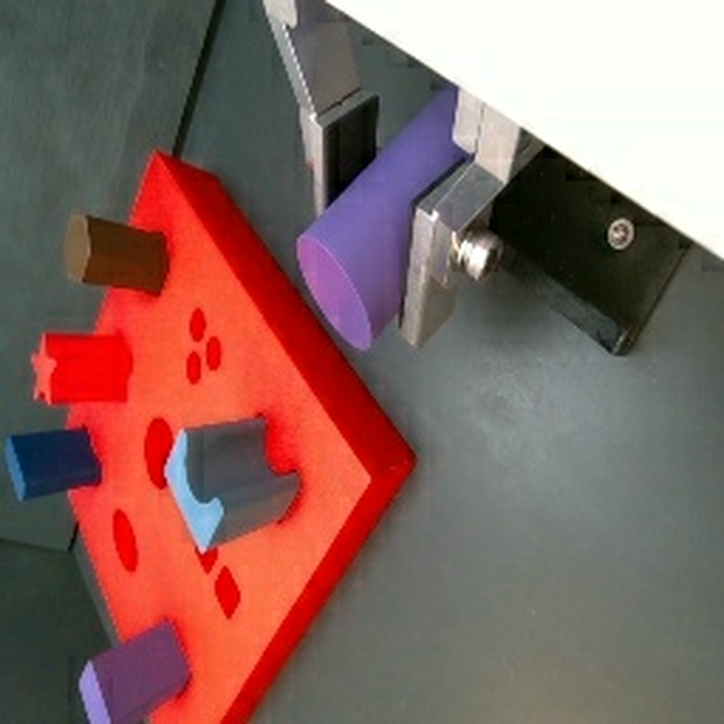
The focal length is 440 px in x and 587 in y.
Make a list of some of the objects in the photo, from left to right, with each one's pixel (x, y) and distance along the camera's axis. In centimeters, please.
1. brown peg: [97, 250]; 25.0 cm
2. red board with holes: [224, 335]; 25.8 cm
3. light blue block: [224, 487]; 20.8 cm

